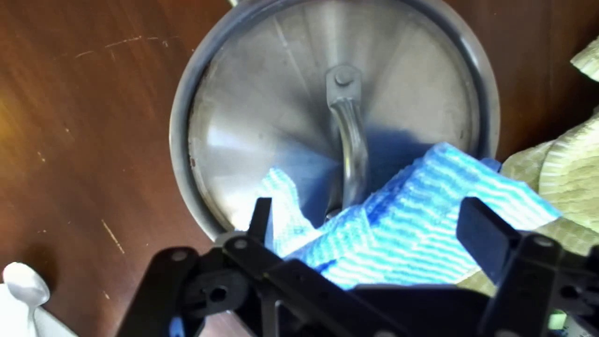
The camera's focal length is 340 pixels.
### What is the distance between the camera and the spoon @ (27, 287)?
around 301mm

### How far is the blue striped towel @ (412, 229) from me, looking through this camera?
around 163mm

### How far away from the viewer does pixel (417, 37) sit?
around 181mm

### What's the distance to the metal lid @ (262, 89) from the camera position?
around 185mm

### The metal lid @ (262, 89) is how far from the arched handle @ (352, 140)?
around 57mm

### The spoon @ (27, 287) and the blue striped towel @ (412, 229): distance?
around 332mm

